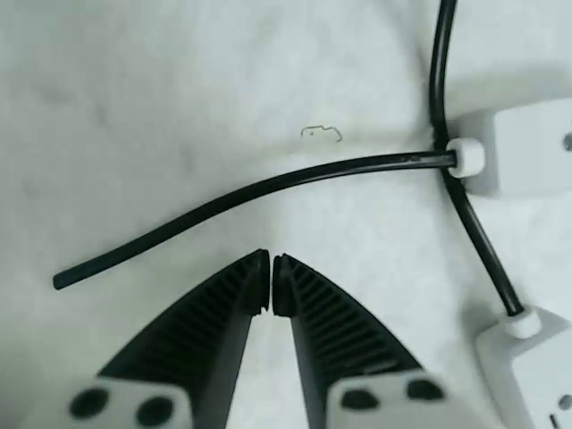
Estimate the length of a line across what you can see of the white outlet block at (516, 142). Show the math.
Real span ~ 2.6 cm
Endpoints: (513, 108), (522, 196)
Apparent span = sqrt((522 - 513)**2 + (196 - 108)**2) = 88 px
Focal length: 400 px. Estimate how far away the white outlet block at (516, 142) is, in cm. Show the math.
Distance = focal length * real span / apparent span = 400 * 2.6 / 88 = 11.8 cm
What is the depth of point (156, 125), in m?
0.13
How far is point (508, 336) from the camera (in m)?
0.14
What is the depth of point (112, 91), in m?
0.12
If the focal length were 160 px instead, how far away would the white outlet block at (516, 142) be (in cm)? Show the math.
Distance = focal length * real span / apparent span = 160 * 2.6 / 88 = 4.7 cm
